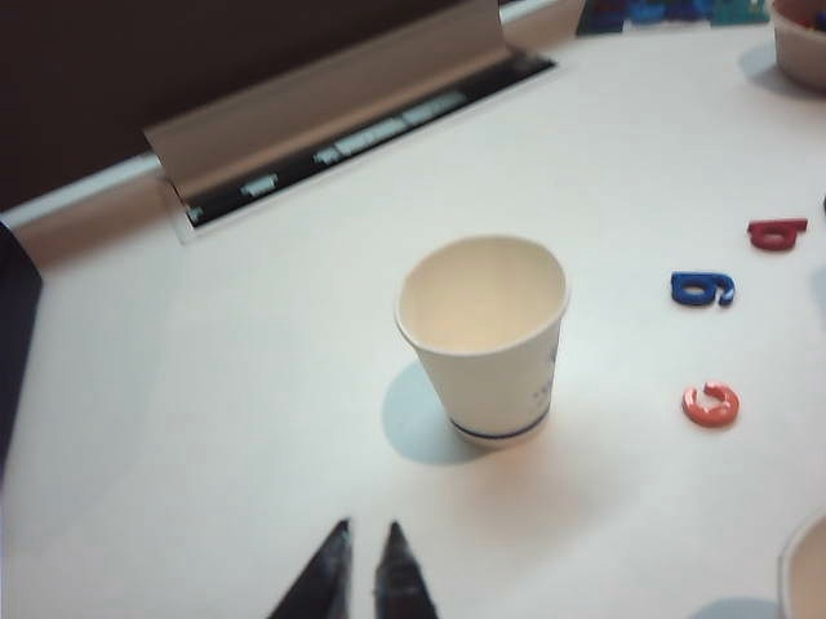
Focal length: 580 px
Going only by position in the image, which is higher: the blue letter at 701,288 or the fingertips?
The blue letter at 701,288 is higher in the image.
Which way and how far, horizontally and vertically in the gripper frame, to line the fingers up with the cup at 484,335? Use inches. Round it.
To line the gripper up with the cup at 484,335 in its own frame, it should move 1 in to the right and 3 in down.
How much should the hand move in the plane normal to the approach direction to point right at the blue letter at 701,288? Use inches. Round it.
Move 6 in to the right and 3 in down.
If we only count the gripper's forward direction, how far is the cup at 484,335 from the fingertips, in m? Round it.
0.19 m or so.
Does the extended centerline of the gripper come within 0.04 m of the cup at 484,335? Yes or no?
no
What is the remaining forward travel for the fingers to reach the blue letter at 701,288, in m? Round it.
Something like 0.23 m.
